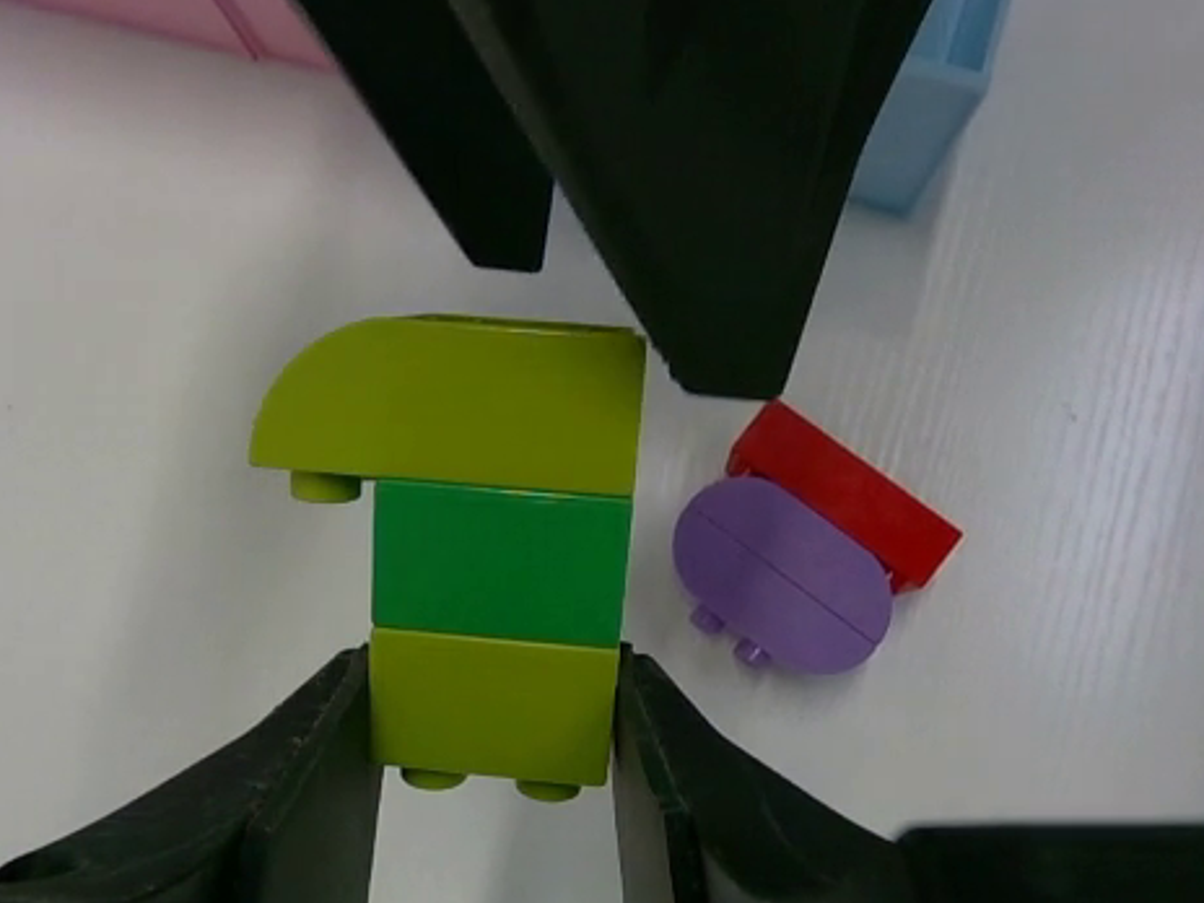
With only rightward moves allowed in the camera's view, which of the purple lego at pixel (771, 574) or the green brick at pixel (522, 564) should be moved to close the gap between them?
The green brick
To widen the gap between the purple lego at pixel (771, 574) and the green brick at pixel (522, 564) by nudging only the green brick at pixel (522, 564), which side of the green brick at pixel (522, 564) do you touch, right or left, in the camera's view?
Right
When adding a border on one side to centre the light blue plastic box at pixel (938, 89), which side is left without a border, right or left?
Left
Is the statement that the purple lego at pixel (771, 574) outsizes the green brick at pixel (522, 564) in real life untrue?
No
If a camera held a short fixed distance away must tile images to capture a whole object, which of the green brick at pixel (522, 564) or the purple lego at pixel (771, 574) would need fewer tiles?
The green brick
